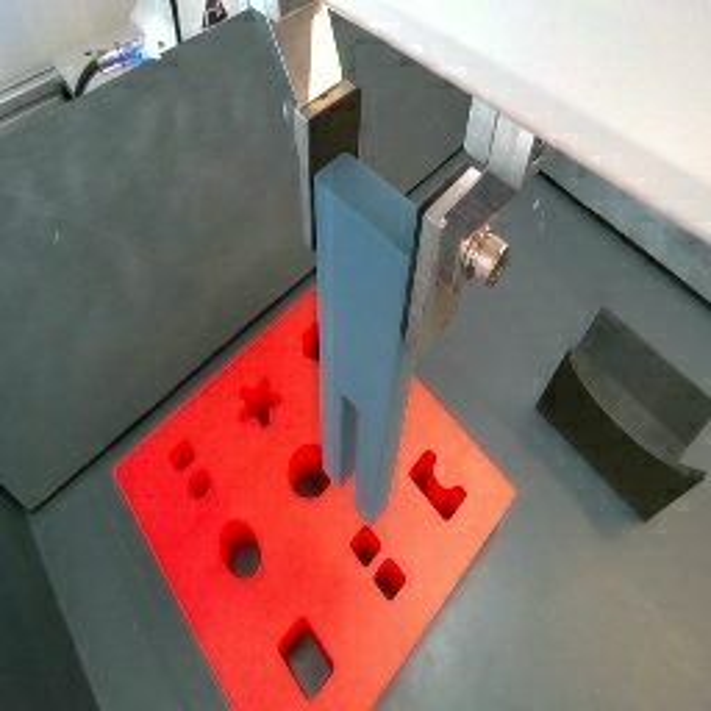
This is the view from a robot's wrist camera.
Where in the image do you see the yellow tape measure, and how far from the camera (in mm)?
not visible
